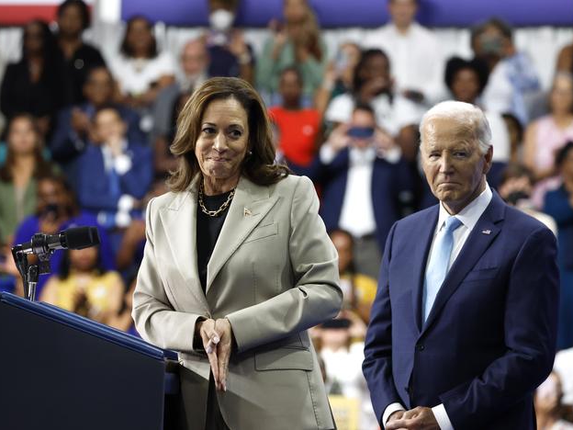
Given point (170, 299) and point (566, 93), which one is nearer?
point (170, 299)

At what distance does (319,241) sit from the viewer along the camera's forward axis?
5.41 meters

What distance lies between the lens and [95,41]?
1685 centimetres

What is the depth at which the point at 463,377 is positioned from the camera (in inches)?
205

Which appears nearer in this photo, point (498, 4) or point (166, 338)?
point (166, 338)

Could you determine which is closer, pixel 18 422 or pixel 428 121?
pixel 18 422

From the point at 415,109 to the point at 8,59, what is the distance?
381 cm

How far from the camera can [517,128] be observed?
1496cm

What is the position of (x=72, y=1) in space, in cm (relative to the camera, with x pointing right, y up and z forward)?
(-173, 172, 1674)

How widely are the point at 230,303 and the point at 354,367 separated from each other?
8.14m

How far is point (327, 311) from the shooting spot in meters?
5.30

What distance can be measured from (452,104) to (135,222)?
1012 centimetres

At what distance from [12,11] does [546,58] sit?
4611 millimetres

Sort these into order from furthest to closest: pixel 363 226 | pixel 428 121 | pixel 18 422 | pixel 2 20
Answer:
1. pixel 2 20
2. pixel 363 226
3. pixel 428 121
4. pixel 18 422

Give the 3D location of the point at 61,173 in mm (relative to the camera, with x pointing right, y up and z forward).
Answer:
(-1749, 324, 16098)

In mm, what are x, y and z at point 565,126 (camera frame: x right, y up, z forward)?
(1999, 636, 14912)

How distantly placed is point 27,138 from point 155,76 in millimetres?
1128

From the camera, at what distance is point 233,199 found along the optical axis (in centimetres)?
550

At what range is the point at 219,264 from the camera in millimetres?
5276

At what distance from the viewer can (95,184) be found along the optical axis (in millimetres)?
15749

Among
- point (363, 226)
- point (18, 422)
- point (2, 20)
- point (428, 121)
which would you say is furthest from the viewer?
point (2, 20)

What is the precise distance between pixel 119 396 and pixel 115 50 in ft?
40.0

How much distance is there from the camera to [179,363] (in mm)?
5283
